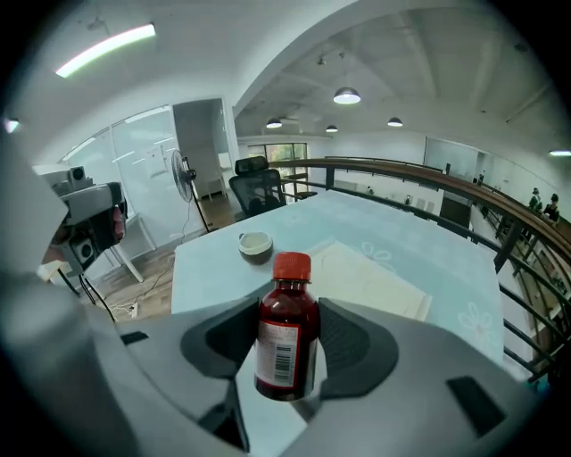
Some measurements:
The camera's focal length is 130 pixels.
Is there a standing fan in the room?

Yes, there is a standing fan on the left side of the room.

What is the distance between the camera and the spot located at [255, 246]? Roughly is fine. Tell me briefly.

Close to 0.38 meters.

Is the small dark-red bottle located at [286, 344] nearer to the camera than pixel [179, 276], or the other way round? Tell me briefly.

That would be the small dark-red bottle located at [286, 344].

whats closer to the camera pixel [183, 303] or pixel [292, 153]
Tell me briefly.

Should be pixel [183, 303].

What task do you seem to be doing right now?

Gripping and moving a bottle

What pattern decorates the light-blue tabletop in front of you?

Pale flower outlines

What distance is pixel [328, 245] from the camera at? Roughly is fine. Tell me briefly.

Depth: 0.31 meters.

